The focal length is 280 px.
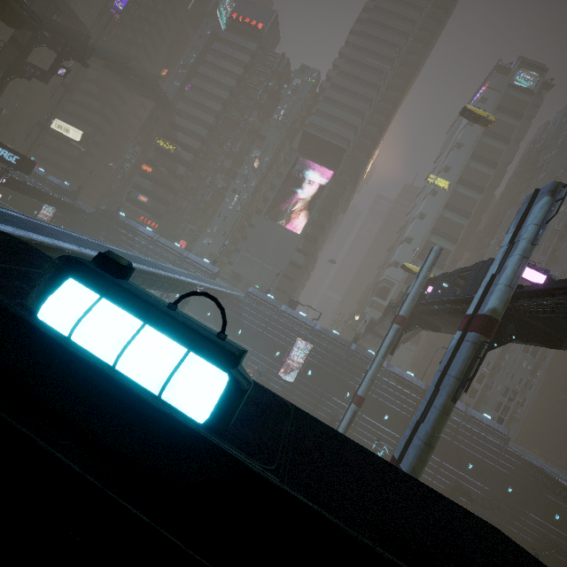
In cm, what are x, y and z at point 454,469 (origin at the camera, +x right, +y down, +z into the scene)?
(2305, 2520, 3831)

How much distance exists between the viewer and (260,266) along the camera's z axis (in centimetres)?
5550

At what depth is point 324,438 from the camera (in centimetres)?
214

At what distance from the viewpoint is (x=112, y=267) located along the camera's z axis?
1.59 meters

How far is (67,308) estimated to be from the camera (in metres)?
1.50

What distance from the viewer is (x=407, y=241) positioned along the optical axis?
61812mm

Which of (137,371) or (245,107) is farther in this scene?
(245,107)

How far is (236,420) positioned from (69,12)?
265ft

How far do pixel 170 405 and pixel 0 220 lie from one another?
1542cm

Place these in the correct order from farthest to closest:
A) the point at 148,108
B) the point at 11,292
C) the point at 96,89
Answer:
the point at 148,108, the point at 96,89, the point at 11,292

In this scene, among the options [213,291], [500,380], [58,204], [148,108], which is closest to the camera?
[213,291]

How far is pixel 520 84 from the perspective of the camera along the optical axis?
5984 cm

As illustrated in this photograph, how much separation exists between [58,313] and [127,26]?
94834 millimetres

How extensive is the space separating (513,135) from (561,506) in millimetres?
64838

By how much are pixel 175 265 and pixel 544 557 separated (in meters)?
63.2

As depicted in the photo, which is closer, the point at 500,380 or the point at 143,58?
the point at 500,380

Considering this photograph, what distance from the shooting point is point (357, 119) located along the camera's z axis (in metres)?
53.7

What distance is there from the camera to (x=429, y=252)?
29.8 metres

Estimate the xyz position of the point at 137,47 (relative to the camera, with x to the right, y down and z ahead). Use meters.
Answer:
(-33.90, -54.91, 65.94)

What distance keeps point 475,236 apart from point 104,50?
8925 cm

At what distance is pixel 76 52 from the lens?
1565 inches

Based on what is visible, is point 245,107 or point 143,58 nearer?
point 245,107

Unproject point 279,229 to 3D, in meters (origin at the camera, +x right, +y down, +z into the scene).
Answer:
(-0.79, -10.57, 55.91)
